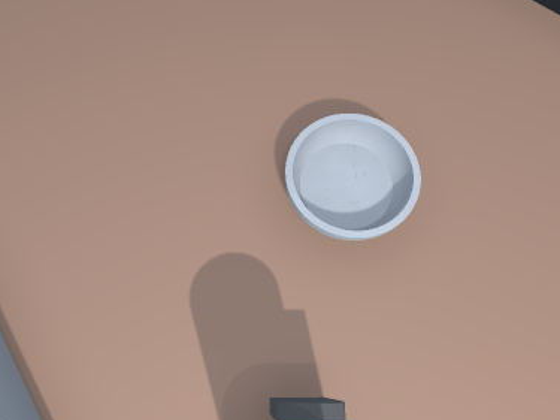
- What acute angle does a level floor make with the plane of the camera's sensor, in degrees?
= 20
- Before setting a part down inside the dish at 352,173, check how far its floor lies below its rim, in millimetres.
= 21
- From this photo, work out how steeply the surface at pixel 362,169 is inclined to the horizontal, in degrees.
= 0
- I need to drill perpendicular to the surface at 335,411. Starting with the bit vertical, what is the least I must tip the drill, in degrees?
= 0
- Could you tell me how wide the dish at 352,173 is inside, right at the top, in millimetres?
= 82
